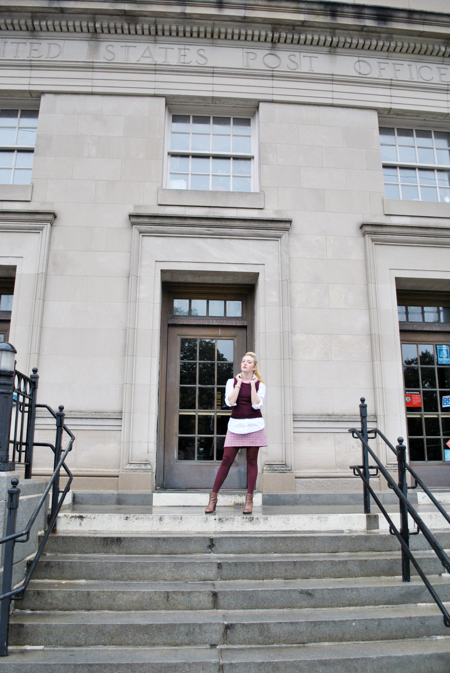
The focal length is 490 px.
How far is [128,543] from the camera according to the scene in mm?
4750

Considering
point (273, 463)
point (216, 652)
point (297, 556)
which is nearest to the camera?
point (216, 652)

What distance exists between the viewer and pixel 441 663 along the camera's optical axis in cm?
366

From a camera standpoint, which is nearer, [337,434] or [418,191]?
[337,434]

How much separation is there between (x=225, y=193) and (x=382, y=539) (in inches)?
224

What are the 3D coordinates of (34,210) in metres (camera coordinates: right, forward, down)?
(-3.03, 7.73, -2.00)

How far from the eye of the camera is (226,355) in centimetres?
826

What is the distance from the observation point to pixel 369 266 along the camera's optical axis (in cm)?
803

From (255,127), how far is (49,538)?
7.34m

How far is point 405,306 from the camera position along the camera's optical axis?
8.83 metres

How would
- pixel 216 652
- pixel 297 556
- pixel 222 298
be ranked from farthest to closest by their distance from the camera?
pixel 222 298, pixel 297 556, pixel 216 652

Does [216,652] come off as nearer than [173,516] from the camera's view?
Yes

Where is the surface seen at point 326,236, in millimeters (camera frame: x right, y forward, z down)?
(1701, 8148, -1664)

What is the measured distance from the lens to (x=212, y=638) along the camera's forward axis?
12.4 feet

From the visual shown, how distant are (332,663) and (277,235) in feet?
19.6

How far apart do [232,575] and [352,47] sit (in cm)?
890

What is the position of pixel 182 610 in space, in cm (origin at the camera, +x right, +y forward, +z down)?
(-36, 411, 230)

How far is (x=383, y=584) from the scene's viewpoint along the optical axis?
4.37 m

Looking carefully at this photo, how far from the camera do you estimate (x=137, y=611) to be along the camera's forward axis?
4.08m

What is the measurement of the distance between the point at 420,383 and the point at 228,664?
6.21 meters

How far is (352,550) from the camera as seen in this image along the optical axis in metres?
4.92

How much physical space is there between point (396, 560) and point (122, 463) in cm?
393
